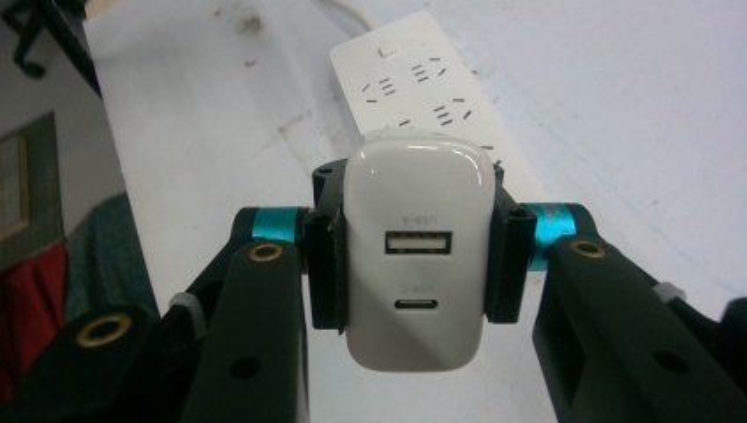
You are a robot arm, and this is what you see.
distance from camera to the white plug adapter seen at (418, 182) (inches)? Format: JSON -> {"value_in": 3}
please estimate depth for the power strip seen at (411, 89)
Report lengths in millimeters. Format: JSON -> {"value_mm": 268}
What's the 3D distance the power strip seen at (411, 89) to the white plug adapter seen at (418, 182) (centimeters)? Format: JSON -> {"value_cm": 20}
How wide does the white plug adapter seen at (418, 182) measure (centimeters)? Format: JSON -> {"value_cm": 3}
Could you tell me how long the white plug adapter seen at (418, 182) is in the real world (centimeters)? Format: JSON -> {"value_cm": 6}
